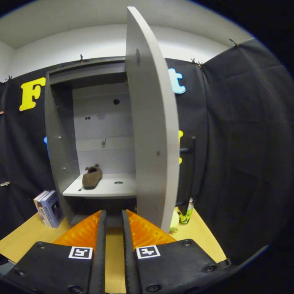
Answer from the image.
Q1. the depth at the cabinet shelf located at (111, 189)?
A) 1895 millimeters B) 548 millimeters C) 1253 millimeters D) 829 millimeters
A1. B)

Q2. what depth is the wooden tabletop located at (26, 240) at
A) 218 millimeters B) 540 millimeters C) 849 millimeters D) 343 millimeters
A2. D)

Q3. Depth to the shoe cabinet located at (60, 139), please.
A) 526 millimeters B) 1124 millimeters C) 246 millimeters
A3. A)

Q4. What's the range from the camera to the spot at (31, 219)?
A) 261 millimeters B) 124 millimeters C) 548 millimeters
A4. C)

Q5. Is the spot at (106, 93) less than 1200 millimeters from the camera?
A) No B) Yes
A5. B)

